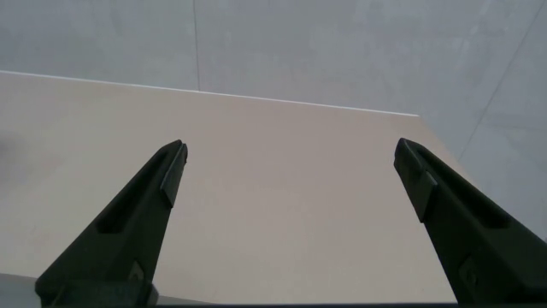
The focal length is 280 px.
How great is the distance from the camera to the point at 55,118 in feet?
1.890

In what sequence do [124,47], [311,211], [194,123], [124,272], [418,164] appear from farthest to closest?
[124,47] > [194,123] > [311,211] > [418,164] > [124,272]

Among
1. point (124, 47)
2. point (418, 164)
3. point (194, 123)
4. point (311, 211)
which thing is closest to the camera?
point (418, 164)

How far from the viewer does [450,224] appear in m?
0.083

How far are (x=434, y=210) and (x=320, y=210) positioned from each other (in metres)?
0.341

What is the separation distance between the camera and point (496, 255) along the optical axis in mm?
65

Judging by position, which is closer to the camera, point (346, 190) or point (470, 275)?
point (470, 275)

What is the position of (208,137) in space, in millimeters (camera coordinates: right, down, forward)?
(-127, -34, 558)

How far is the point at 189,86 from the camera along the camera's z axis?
2.496 feet

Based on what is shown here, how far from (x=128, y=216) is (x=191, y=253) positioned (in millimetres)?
300

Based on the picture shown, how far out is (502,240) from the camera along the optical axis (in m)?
0.067

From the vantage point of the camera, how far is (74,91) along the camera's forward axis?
67.6cm

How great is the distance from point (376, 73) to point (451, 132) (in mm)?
291

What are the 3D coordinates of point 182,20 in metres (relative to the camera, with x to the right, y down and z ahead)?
(-0.221, -0.330, 0.689)

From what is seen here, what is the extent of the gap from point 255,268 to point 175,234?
0.118 m

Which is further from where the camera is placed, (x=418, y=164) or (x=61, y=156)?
(x=61, y=156)

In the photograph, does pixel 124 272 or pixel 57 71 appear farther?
pixel 57 71

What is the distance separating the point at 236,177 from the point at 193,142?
0.128 meters

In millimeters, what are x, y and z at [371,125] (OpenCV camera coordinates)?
(228, -66, 640)

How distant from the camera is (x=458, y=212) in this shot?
7.9cm

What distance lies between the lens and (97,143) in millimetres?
520

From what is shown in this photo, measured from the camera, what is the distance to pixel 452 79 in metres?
0.706

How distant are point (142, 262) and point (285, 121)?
55.8 centimetres
